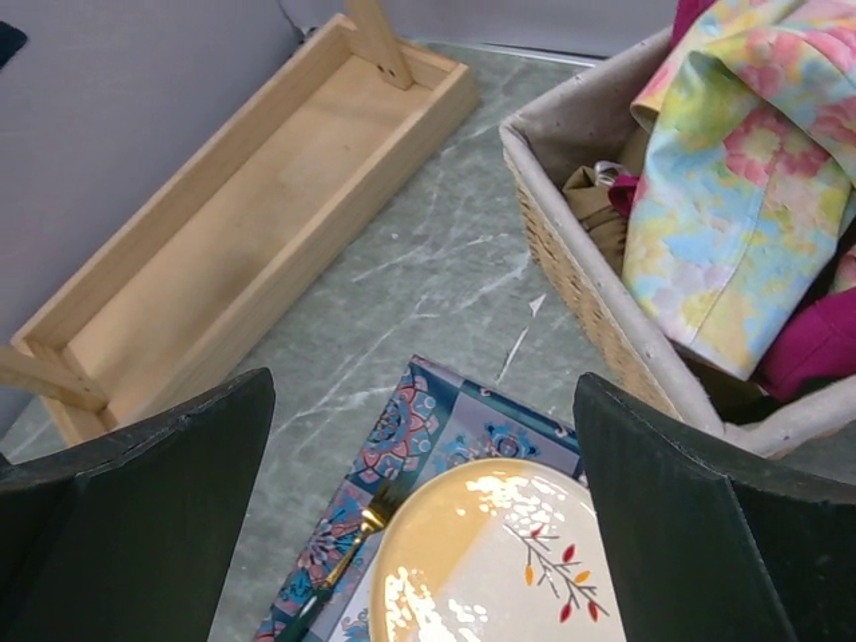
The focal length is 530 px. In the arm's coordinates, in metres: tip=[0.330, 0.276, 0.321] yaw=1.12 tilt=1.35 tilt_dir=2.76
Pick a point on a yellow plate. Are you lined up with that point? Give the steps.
Yellow plate: pixel (480, 562)
Going straight down, the gripper lands at: (552, 508)
Gap right in the picture ≈ -0.059 m
Gap up in the picture ≈ -0.037 m
Picture right, in the arm's axes = (cos(yaw), sin(yaw)) = (cos(1.12), sin(1.12)) = (0.436, 0.900)
Picture up, in the arm's axes = (-sin(yaw), cos(yaw)) = (-0.900, 0.436)
Move = gap right × picture right + gap up × picture up = -0.059 × (0.436, 0.900) + (-0.037) × (-0.900, 0.436) = (0.008, -0.069) m
Goal = tip + move = (0.330, 0.276) + (0.008, -0.069) = (0.338, 0.207) m
Length of the move = √(0.008² + (-0.069)²) = 0.069 m
Lined up (within 0.02 m)? 0.069 ≥ 0.02, so no
